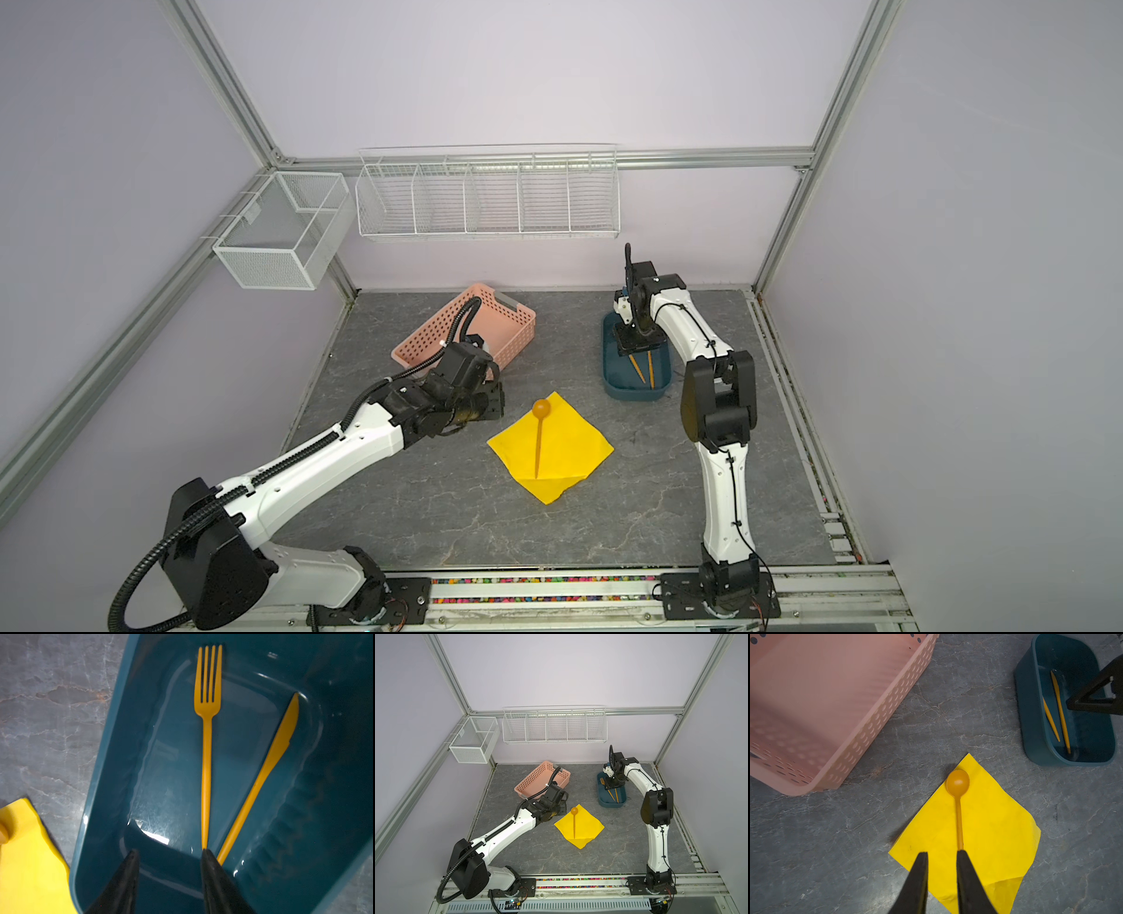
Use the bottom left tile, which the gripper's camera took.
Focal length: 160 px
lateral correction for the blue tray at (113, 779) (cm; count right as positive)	-4.0
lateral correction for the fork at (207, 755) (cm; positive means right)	3.6
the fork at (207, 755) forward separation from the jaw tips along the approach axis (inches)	2.8
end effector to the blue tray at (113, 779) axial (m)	0.038
